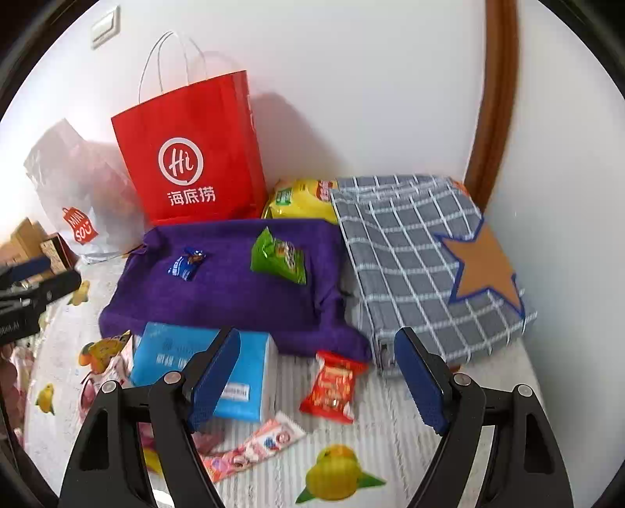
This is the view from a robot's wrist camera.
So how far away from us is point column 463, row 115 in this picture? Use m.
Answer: Roughly 0.365 m.
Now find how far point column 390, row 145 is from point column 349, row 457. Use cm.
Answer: Estimated: 51.0 cm.
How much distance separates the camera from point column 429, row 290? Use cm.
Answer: Maybe 29.1 cm.
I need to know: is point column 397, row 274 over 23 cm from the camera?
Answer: Yes.
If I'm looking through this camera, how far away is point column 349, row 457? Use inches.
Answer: Its depth is about 7.1 in.
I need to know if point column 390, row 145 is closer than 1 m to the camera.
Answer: Yes.
